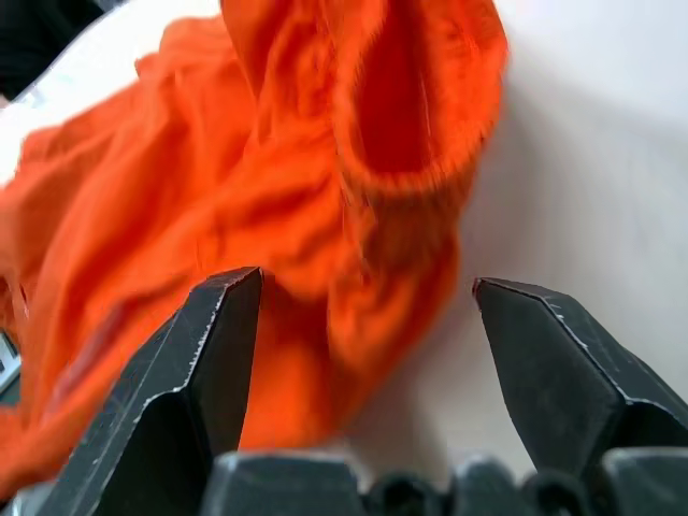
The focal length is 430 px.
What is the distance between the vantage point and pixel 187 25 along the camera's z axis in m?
0.26

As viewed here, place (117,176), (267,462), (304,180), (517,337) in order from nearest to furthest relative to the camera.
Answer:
1. (267,462)
2. (517,337)
3. (304,180)
4. (117,176)

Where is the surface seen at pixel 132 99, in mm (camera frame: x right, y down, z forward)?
(-123, -94, 254)

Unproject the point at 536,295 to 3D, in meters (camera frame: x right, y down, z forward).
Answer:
(0.037, 0.007, 0.078)

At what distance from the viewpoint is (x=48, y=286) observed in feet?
0.56

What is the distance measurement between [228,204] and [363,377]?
0.07m

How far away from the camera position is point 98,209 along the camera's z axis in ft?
0.58

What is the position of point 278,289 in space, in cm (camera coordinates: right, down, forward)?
(-1.5, 0.8, 10.7)

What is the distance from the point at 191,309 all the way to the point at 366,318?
0.122 ft

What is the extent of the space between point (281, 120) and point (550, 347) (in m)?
0.13

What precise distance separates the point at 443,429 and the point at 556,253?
6.3 centimetres

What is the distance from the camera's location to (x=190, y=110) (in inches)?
8.07

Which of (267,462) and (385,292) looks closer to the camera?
(267,462)

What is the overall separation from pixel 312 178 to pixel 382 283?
0.157 ft

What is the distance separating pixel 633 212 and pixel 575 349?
3.29 inches

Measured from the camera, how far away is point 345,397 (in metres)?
0.10

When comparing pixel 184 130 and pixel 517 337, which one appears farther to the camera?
pixel 184 130

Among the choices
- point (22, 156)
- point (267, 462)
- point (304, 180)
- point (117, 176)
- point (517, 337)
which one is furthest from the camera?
point (22, 156)

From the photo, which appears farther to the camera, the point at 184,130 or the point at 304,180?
the point at 184,130

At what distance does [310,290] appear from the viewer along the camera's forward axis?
4.06 inches

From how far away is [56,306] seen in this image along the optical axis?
159mm

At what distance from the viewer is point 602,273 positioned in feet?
0.39

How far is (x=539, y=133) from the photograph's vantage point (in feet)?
0.51
